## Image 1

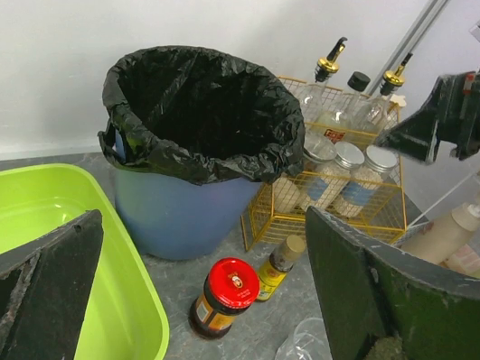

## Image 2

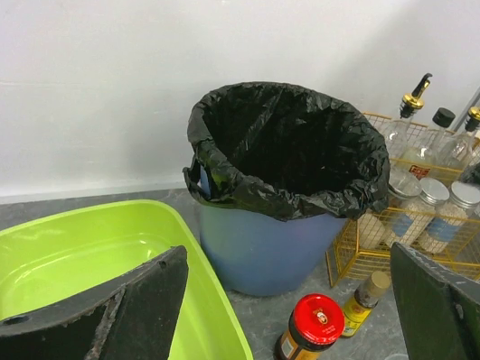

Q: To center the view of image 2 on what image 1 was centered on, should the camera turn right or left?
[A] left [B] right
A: [B] right
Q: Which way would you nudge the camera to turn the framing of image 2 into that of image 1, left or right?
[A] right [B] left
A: [A] right
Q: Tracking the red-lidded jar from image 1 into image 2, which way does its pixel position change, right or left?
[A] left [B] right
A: [B] right
